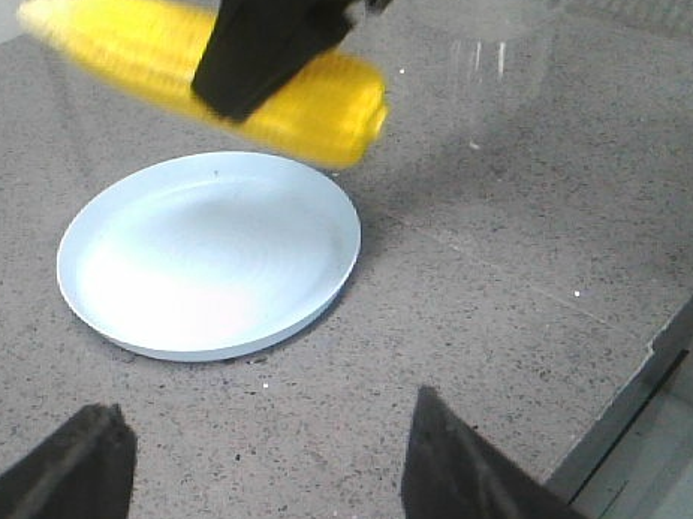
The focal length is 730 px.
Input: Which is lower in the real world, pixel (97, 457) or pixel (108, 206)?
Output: It's pixel (108, 206).
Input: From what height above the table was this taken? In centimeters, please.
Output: The camera is at 29.9 cm.
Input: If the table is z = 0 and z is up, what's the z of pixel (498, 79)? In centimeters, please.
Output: Its height is 0.0 cm.
